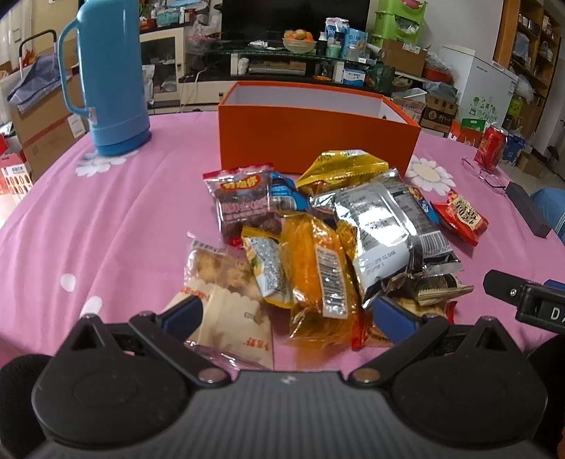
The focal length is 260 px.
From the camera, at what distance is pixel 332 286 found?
0.17 m

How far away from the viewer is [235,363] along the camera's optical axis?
167 mm

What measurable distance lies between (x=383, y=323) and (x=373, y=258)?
2.94 inches

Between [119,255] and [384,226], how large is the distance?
0.816 ft

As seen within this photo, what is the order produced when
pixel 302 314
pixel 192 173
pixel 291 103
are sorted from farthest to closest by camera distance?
1. pixel 291 103
2. pixel 192 173
3. pixel 302 314

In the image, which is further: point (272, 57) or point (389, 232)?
point (272, 57)

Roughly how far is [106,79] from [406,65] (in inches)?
71.81

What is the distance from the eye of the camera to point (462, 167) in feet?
1.53

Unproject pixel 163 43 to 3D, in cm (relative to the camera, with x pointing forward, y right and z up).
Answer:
(125.2, -85.0, 127.6)

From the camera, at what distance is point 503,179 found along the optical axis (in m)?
0.48

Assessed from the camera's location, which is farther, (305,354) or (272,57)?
(272,57)

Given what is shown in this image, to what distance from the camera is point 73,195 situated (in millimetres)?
290

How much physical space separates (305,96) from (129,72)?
0.33 metres

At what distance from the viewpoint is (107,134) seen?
35.5cm

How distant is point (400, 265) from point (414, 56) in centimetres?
188.6

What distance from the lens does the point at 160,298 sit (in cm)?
20.0

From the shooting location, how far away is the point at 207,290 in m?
0.18

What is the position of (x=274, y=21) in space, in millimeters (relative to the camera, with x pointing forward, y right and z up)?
(1362, -114, 1465)

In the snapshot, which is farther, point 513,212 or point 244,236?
point 513,212

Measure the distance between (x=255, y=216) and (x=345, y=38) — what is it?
67.59 inches

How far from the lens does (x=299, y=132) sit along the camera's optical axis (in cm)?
32.5

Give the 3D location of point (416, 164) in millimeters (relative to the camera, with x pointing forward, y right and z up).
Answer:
(432, 229, 128)

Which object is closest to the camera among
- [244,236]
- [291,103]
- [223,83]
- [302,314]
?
[302,314]
